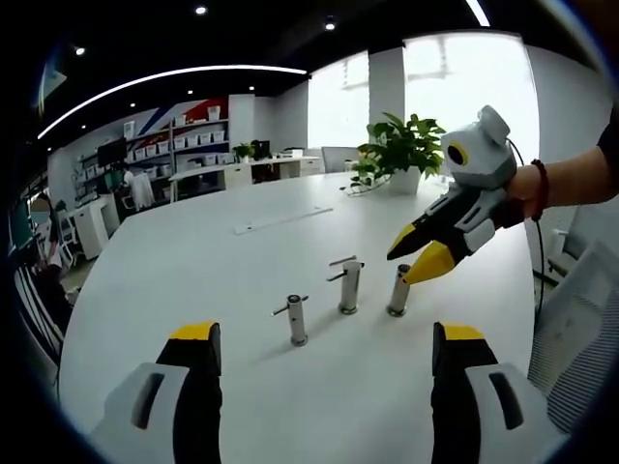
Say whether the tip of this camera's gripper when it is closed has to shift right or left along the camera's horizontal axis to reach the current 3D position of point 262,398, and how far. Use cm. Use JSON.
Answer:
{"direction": "left", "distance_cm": 5.5}

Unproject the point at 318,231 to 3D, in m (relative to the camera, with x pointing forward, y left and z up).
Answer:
(0.464, 0.007, 0.008)

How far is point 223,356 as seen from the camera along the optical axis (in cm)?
16.9

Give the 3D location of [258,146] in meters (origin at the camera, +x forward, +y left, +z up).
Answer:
(3.418, 1.166, 1.642)

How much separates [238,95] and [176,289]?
583.3cm

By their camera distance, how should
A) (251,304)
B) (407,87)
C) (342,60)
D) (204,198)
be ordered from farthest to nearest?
(342,60)
(407,87)
(204,198)
(251,304)

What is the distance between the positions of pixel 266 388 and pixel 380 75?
3.46m

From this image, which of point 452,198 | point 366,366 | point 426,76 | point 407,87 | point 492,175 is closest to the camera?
point 492,175

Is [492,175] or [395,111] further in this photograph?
[395,111]

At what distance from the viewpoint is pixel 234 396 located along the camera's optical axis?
12.8 centimetres

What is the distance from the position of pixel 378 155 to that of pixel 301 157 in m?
3.02

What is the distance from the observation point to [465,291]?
0.828 feet

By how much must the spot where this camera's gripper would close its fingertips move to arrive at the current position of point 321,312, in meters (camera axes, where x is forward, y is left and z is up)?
(0.122, 0.004, -0.036)

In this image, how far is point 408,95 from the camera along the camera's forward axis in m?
2.14

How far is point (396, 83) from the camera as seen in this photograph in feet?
7.13

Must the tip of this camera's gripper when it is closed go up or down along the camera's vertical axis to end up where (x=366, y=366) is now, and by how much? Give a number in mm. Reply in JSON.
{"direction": "down", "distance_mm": 69}

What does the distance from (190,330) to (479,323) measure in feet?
0.99

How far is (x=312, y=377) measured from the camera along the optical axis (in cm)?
15.7

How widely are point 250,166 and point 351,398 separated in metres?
3.03

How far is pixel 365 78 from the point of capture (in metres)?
2.64

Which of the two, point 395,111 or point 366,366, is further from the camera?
point 395,111

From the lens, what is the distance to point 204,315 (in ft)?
0.72

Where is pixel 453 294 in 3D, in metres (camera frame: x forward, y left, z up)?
(0.251, -0.196, -0.089)

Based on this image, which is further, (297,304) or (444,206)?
(444,206)

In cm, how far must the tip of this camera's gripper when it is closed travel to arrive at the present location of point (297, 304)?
5.8

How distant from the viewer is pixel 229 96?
4.07 meters

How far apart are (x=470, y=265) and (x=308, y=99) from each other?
4743 millimetres
